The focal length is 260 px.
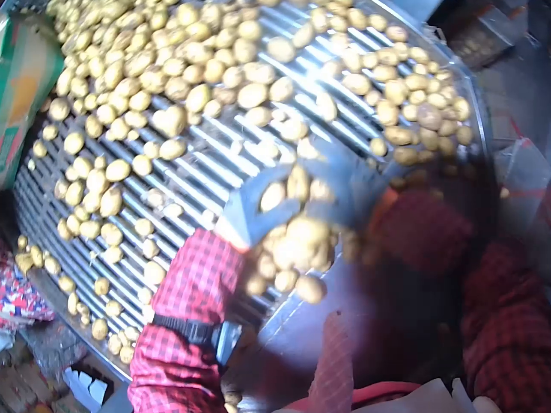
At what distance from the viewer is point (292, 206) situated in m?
0.353

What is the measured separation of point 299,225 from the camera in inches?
14.88

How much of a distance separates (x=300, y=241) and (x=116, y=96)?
42.1 cm

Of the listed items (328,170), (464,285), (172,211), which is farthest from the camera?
(172,211)

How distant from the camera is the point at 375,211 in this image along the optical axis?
1.103 feet

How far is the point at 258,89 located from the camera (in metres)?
0.406

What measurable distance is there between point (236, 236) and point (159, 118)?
253 millimetres

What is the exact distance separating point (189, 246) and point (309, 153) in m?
0.230

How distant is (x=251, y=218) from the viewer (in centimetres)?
35.2

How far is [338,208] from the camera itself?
361mm

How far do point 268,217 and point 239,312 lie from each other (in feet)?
0.757

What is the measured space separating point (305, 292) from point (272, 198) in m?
0.173

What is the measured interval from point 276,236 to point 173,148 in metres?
0.233

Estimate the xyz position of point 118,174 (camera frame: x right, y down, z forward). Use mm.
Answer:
(-298, -62, 433)

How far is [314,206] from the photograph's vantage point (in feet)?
1.210

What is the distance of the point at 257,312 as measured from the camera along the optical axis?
18.60 inches

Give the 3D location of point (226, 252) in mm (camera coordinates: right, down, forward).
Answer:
(-67, 61, 346)

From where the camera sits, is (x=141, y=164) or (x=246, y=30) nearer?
(x=246, y=30)

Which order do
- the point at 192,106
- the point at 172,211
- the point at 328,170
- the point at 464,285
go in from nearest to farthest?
the point at 464,285, the point at 328,170, the point at 192,106, the point at 172,211

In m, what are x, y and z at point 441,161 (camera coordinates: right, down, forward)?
(0.323, -0.092, 0.439)

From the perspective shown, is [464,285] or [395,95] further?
[395,95]

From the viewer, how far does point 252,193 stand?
366 millimetres
